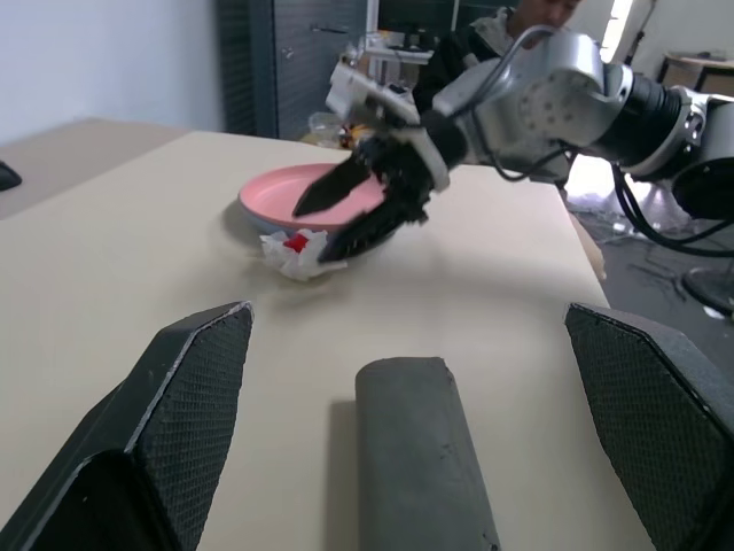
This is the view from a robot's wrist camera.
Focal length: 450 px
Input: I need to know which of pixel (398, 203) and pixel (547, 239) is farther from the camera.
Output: pixel (547, 239)
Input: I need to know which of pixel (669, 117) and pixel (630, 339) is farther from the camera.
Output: pixel (669, 117)
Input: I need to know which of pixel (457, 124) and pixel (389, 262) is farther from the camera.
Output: pixel (389, 262)
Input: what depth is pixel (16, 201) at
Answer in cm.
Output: about 51.4 centimeters
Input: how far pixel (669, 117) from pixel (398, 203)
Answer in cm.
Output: about 19.5 centimeters
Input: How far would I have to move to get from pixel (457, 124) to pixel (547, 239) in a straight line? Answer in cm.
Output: about 23.0 centimeters
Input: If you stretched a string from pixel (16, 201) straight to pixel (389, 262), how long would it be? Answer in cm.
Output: about 44.2 centimeters
